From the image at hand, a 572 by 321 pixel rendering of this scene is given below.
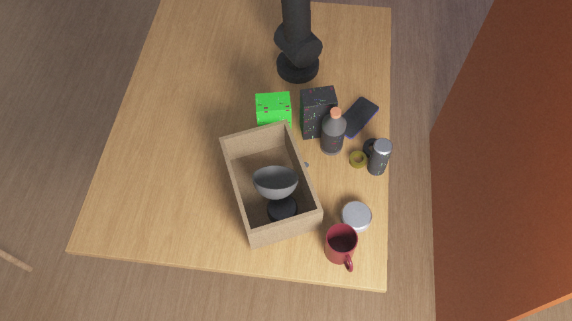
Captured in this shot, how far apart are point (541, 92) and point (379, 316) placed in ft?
3.777

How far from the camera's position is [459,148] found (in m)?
1.808

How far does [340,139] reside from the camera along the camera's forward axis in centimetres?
128.0

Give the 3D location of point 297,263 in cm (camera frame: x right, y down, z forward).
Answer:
(3.2, 27.3, 119.1)

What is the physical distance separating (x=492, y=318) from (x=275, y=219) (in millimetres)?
719

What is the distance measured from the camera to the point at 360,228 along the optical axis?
120.2 centimetres

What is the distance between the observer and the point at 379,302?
1.934m

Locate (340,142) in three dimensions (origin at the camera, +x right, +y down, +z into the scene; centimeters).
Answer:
(15.8, -5.2, 129.8)

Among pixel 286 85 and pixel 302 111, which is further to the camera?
pixel 286 85

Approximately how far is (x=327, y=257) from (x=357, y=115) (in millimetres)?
474

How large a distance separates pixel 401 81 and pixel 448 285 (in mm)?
1203

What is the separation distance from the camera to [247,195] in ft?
4.223

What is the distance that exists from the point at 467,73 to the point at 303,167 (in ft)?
3.250

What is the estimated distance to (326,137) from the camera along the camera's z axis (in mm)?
1277

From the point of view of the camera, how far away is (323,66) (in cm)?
152.3

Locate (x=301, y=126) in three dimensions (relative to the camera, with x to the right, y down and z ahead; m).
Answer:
(0.048, -0.104, 1.351)

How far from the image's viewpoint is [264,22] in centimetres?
162.9

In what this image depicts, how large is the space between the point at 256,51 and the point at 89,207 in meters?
0.746

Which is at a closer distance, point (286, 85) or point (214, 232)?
point (214, 232)

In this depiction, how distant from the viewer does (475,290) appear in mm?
1483
